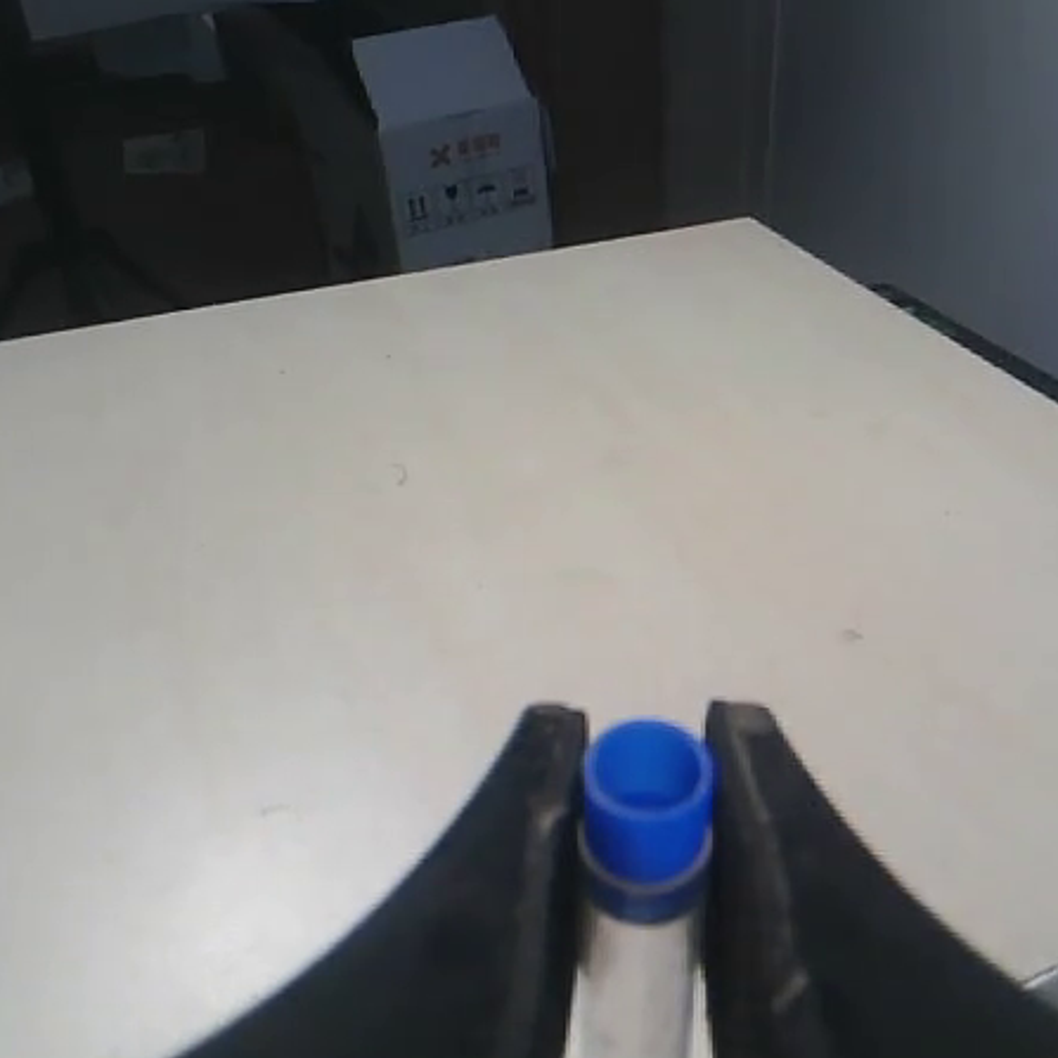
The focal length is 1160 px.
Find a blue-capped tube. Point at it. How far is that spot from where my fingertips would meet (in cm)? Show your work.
Where the fingertips would meet: at (648, 785), depth ≈ 12.0 cm
Blue-capped tube: at (647, 775), depth ≈ 10.6 cm
Forward = object depth - fingertip depth = 10.6 - 12.0 = -1.4 cm
Right of the fingertips ≈ 0.0 cm
Down from the fingertips ≈ -0.5 cm
Distance = √(forward² + right² + down²) = √((-1.4)² + 0.0² + (-0.5)²) = 1.5 cm
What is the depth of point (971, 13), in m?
1.059
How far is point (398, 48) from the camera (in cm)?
136.7
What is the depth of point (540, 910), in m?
0.080
